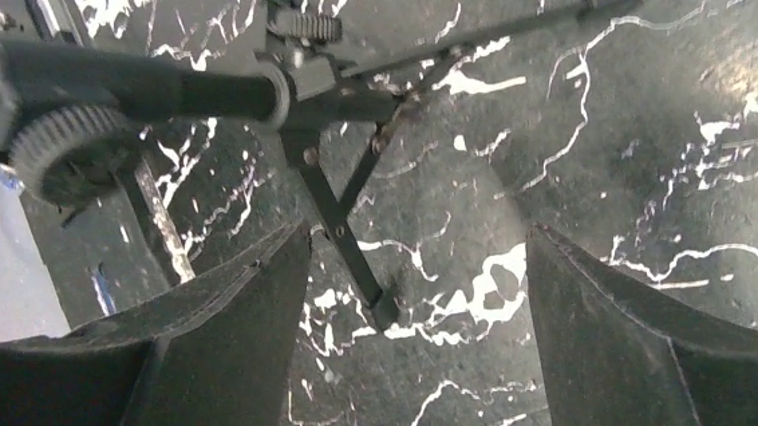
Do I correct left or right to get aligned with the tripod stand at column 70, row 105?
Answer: left
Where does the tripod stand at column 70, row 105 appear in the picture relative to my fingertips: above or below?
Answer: above
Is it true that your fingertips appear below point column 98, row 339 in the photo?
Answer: no
